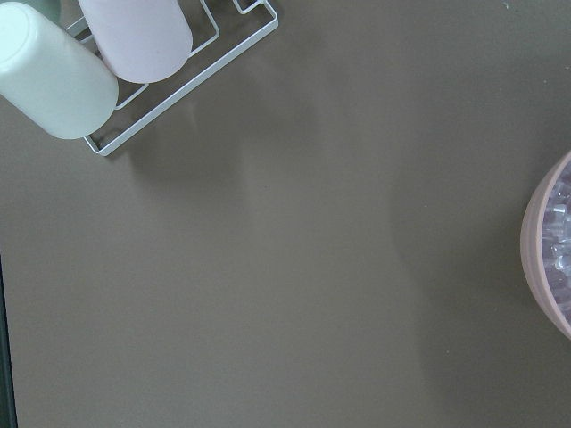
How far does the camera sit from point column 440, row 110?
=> 15.7 inches
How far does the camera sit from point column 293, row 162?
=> 16.0 inches
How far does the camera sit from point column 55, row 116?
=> 12.2 inches
